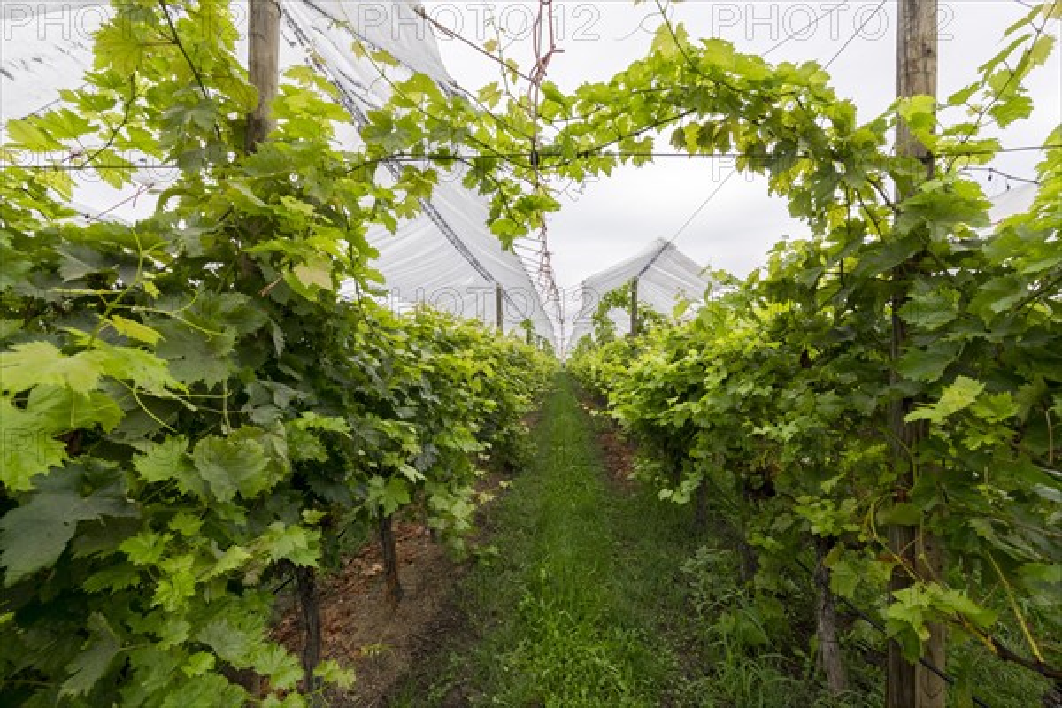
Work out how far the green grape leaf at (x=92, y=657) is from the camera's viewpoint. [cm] 92.8 cm
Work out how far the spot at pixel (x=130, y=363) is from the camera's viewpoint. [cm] 90.2 cm
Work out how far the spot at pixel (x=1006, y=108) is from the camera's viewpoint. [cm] 114.8 cm
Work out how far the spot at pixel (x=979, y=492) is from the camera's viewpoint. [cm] 112.8 cm
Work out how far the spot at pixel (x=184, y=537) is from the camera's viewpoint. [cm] 97.2 cm
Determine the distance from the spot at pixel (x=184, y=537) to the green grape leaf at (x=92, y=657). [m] 0.226 m
